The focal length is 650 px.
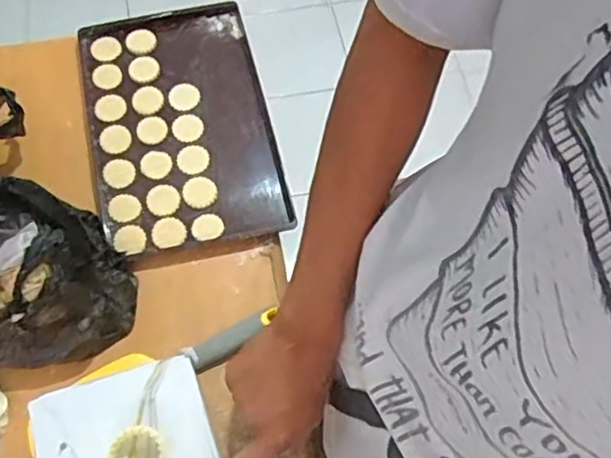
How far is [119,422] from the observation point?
1.953 ft

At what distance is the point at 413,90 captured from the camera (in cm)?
50.6

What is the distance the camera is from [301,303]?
21.59 inches

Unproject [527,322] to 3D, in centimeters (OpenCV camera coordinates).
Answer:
(10.1, 4.3, 32.5)

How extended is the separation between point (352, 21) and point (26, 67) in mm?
1319

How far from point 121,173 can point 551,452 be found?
2.083 ft

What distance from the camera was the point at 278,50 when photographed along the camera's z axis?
2.009 meters

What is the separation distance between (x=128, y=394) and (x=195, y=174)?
0.332 m

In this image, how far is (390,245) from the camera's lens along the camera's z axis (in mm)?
479

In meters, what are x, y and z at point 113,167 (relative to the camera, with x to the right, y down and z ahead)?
(-0.258, -0.082, 0.826)

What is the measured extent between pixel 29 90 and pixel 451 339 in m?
0.810

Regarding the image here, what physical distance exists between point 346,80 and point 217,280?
363 mm

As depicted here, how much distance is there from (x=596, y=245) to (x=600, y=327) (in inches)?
1.30

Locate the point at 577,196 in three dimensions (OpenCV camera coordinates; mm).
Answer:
(114, -15, 298)

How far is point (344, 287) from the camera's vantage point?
21.63 inches

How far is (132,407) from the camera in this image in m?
0.603

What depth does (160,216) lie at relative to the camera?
815 millimetres

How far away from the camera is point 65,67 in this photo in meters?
0.953
